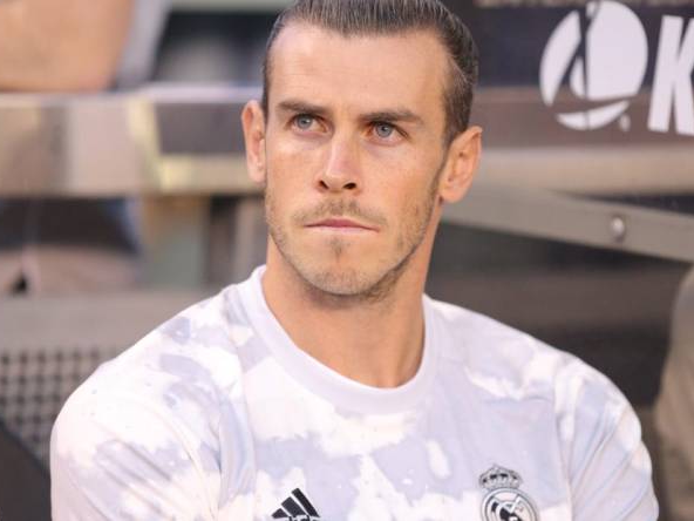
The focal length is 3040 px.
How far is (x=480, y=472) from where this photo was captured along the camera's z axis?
12.8ft

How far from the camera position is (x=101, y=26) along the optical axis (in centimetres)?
515

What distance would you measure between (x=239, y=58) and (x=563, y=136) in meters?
9.63

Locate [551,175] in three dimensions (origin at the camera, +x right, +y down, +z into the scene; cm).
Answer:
(34, -14, 500)

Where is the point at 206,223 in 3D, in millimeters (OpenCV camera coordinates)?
(-249, -66, 5401)

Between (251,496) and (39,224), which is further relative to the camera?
(39,224)

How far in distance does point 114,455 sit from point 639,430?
0.98 metres

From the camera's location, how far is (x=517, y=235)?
5.18 meters

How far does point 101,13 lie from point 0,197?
357mm

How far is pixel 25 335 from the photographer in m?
5.11

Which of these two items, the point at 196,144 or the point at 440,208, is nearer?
the point at 440,208

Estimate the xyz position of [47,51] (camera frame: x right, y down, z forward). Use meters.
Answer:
(-0.51, -0.35, 5.15)

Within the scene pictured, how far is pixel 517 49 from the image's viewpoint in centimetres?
497

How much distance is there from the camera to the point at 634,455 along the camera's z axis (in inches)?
164

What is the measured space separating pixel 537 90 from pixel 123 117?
2.34 feet

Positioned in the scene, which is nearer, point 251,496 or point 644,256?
point 251,496

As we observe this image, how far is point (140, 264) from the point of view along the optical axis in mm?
5449

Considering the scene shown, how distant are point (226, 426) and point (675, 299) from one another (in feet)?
4.79

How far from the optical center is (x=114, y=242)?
17.8ft

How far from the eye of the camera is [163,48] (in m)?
14.7

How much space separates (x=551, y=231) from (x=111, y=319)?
794 millimetres
